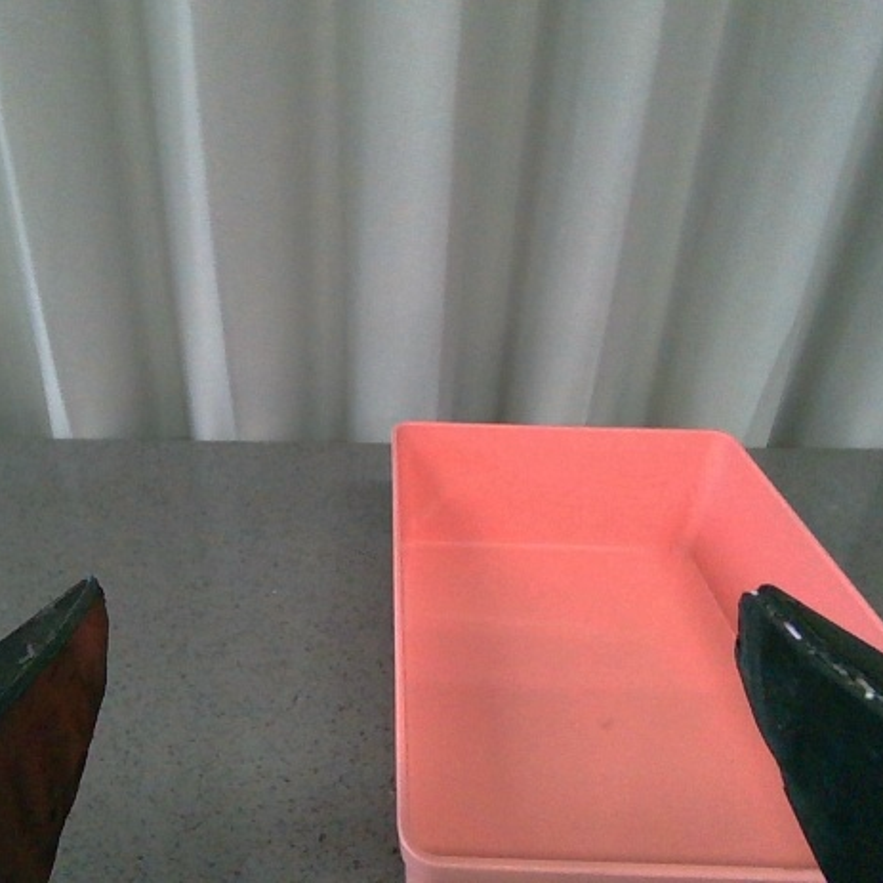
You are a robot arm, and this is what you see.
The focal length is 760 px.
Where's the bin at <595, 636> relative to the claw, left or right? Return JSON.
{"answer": "right"}
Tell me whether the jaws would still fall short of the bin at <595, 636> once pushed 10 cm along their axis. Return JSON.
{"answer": true}
